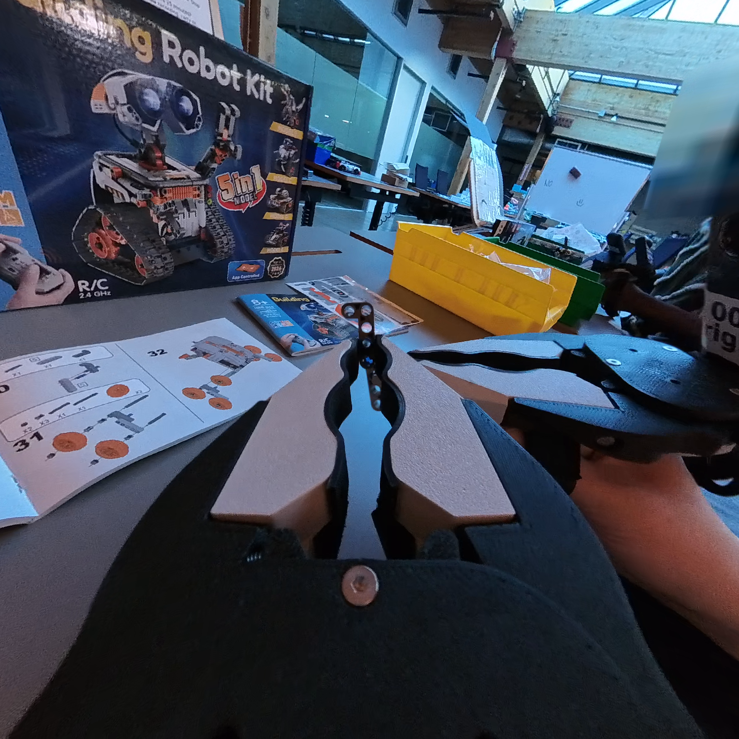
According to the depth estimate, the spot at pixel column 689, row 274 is 107.2 cm from the camera.
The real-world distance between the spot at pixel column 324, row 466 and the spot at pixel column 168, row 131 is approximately 33.7 cm.
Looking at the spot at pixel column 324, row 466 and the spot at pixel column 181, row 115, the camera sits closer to the spot at pixel column 324, row 466.
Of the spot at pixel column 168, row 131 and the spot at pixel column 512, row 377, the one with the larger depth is the spot at pixel column 168, row 131.
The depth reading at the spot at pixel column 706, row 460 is 16.7 cm.
